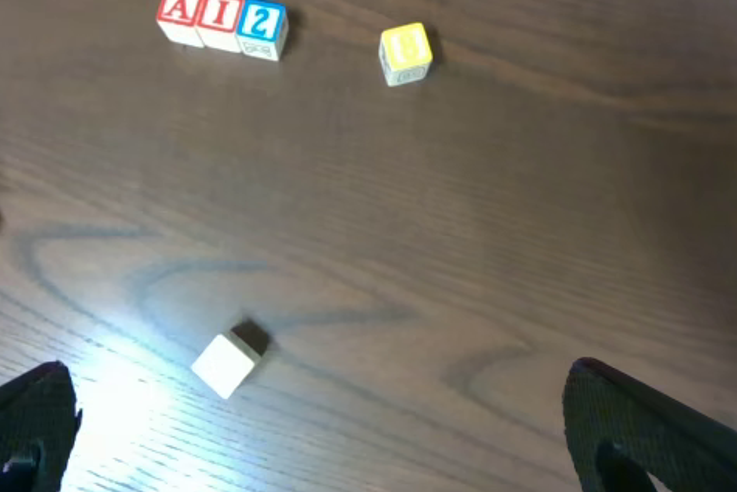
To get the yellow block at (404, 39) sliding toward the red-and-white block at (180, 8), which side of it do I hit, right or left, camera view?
Right.
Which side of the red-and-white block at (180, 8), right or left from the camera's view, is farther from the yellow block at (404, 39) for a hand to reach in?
Left.
